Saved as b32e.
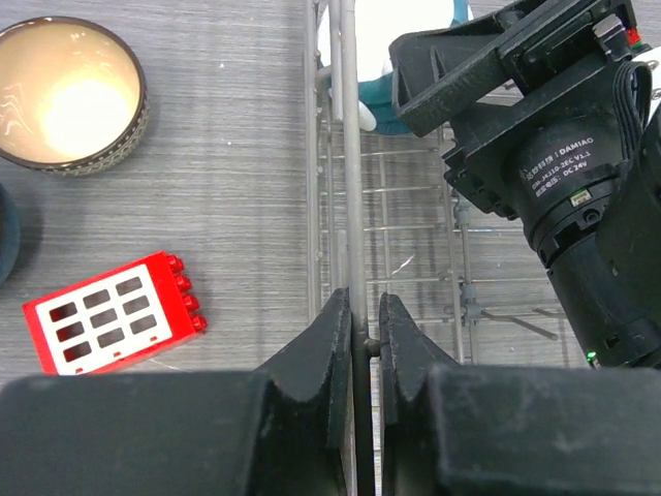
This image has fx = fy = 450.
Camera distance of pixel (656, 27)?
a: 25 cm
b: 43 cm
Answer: b
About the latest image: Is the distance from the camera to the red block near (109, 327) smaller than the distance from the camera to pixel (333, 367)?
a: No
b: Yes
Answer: a
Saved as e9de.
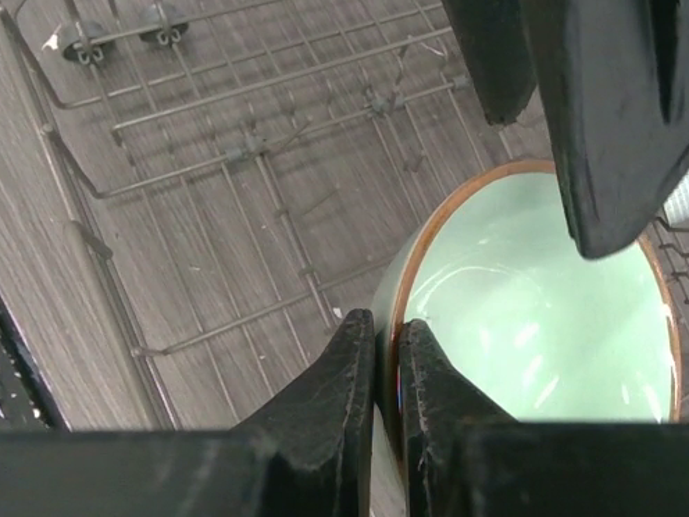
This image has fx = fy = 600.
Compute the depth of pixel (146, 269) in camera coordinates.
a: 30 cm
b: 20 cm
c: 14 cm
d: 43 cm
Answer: d
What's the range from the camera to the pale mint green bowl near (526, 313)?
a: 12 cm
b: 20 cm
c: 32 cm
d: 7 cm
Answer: b
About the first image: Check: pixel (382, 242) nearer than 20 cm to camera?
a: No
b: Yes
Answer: a
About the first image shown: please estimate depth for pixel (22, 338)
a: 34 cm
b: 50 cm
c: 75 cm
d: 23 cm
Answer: a
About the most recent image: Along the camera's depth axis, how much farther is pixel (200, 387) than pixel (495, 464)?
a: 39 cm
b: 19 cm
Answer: a
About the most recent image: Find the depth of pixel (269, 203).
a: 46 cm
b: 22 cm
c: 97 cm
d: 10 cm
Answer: a
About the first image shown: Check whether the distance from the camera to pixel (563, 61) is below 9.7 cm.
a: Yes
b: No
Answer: b
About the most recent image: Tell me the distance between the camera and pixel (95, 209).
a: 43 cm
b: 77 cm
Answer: a
